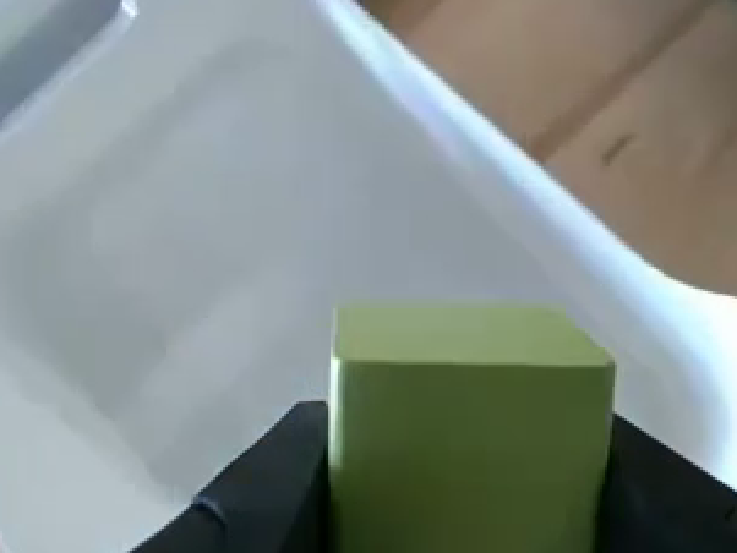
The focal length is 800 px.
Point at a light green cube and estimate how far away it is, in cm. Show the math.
Position in the image: (471, 382)
Edges: (329, 466), (603, 466)
Apparent size = 603 - 329 = 274 px
Real size: about 2.9 cm
Distance = focal length * real size / apparent size = 800 * 2.9 / 274 = 8.5 cm
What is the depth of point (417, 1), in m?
0.258
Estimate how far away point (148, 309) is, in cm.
24.3
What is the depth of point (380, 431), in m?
0.082
